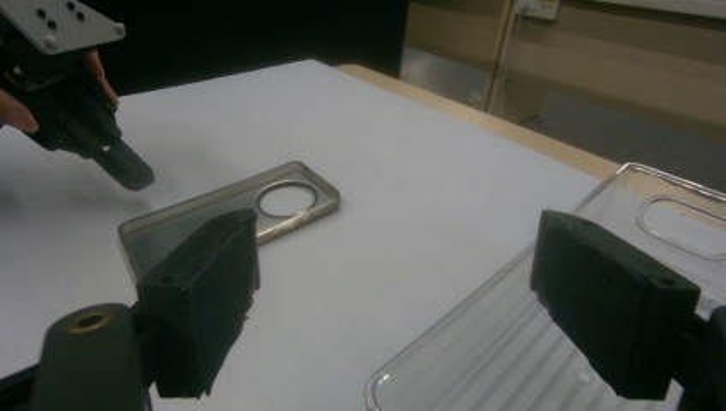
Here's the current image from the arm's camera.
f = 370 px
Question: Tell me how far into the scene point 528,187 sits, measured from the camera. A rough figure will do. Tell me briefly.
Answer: Point 528,187 lies at roughly 367mm from the camera.

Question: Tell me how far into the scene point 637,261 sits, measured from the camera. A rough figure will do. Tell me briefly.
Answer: Point 637,261 lies at roughly 71mm from the camera.

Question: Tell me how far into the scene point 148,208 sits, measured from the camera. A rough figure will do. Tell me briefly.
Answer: Point 148,208 lies at roughly 323mm from the camera.

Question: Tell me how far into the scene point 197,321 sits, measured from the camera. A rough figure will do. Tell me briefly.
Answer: Point 197,321 lies at roughly 64mm from the camera.

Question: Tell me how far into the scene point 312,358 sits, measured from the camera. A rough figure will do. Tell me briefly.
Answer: Point 312,358 lies at roughly 216mm from the camera.

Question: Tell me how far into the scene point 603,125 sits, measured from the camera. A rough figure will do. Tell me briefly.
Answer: Point 603,125 lies at roughly 2077mm from the camera.

